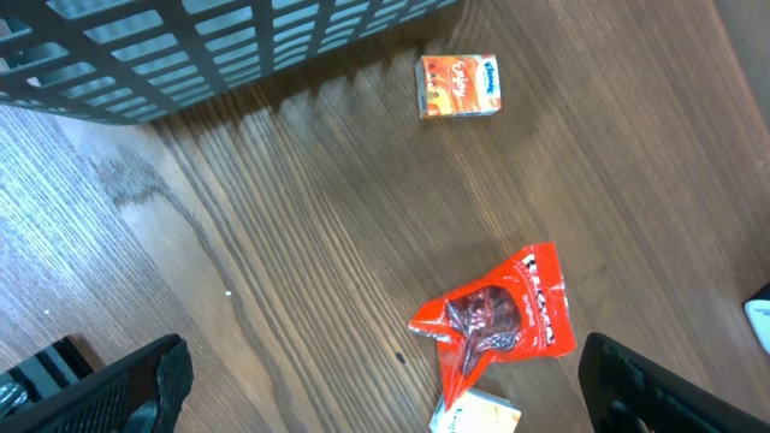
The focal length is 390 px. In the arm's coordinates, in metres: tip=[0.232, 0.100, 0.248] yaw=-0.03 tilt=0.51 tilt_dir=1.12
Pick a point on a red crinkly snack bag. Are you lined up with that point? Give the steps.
Red crinkly snack bag: pixel (498, 320)
Going straight down, the gripper lands at: (317, 257)
Error right in the image ~ 0.157 m
Error up in the image ~ -0.053 m
Image right, in the arm's axes = (cos(yaw), sin(yaw)) = (cos(-0.03), sin(-0.03)) = (1.000, -0.030)
Image up, in the arm's axes = (-sin(yaw), cos(yaw)) = (0.030, 1.000)
Move = error right * image right + error up * image up = 0.157 * (1.000, -0.030) + (-0.053) * (0.030, 1.000) = (0.155, -0.058) m
Goal = tip + move = (0.232, 0.100) + (0.155, -0.058) = (0.387, 0.042) m
Length of the move = sqrt(0.155**2 + (-0.058)**2) = 0.165 m
Lined up (within 0.02 m)? 0.165 >= 0.02, so no
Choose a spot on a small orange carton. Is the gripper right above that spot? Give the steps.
Small orange carton: pixel (458, 78)
Going straight down, the gripper lands at: (317, 257)
Error right in the image ~ 0.122 m
Error up in the image ~ 0.163 m
Image right, in the arm's axes = (cos(yaw), sin(yaw)) = (cos(-0.03), sin(-0.03)) = (1.000, -0.030)
Image up, in the arm's axes = (-sin(yaw), cos(yaw)) = (0.030, 1.000)
Move = error right * image right + error up * image up = 0.122 * (1.000, -0.030) + 0.163 * (0.030, 1.000) = (0.127, 0.159) m
Goal = tip + move = (0.232, 0.100) + (0.127, 0.159) = (0.359, 0.259) m
Length of the move = sqrt(0.127**2 + 0.159**2) = 0.203 m
Lined up (within 0.02 m)? 0.203 >= 0.02, so no
